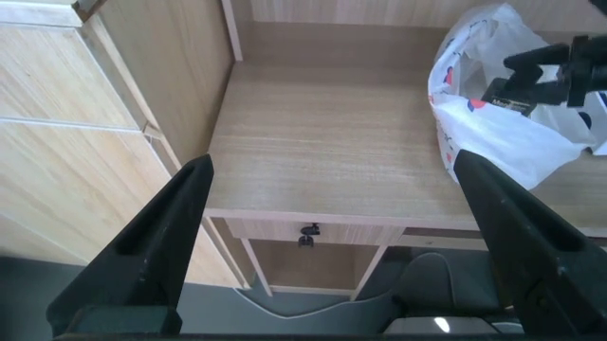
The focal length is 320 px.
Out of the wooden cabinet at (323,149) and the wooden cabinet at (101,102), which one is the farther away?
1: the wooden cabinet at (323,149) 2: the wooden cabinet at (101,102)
1

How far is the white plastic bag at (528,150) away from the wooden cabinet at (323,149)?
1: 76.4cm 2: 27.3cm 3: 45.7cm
2

